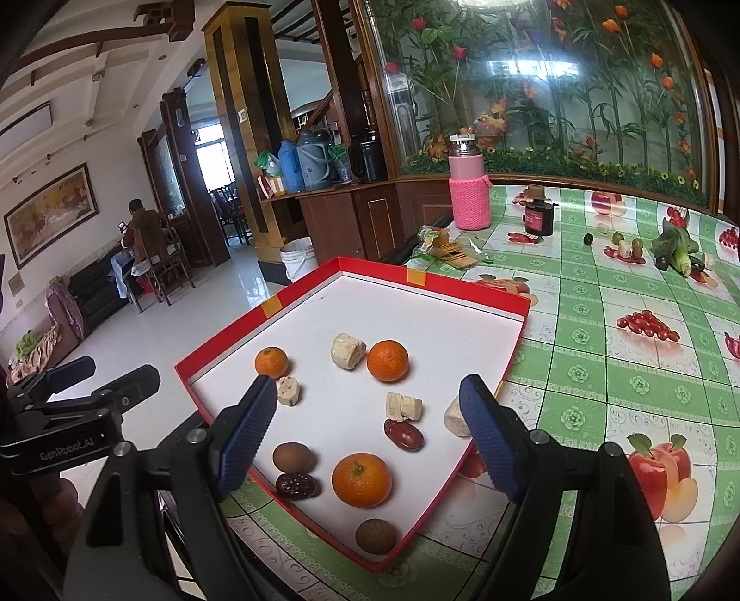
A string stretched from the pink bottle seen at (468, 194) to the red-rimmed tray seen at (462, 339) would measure 33.0 cm.
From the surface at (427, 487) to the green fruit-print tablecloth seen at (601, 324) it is 24.2 cm.
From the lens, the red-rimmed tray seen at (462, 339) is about 25.3 cm away.
